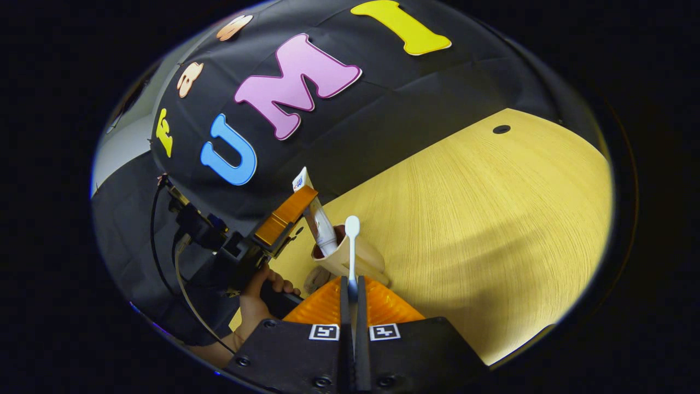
camera depth of the point at (337,137) (cm): 51
nearer to lens (the point at (368,298) / the point at (315,332)): point at (315,332)
depth at the point at (421,166) (cm): 44
